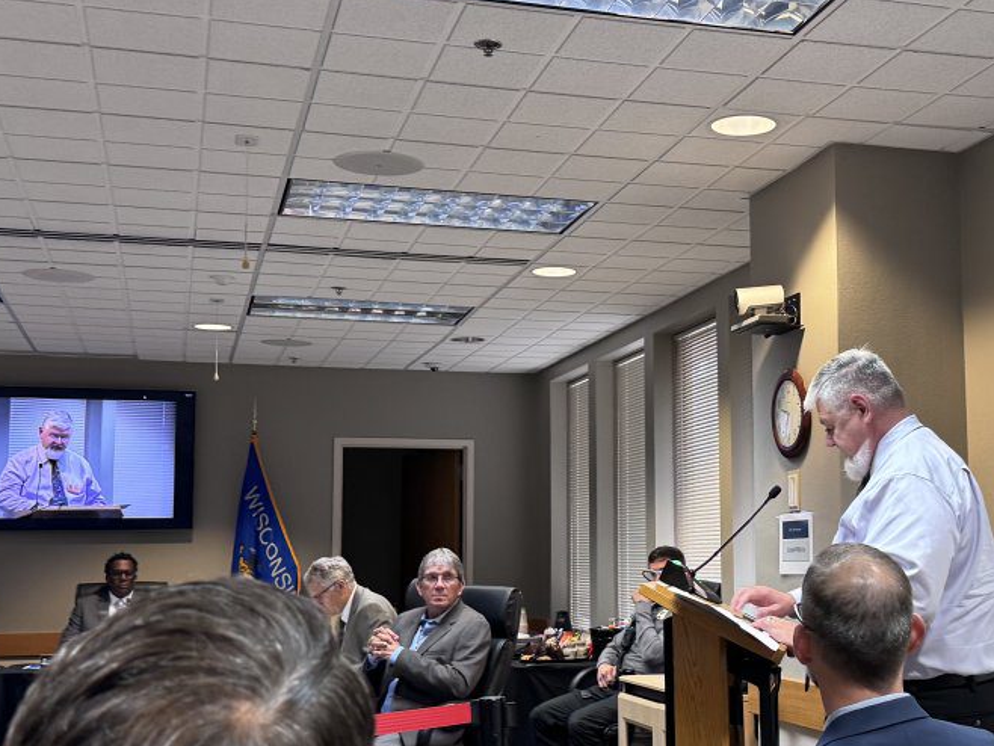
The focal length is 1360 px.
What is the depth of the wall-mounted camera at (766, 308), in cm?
530.5
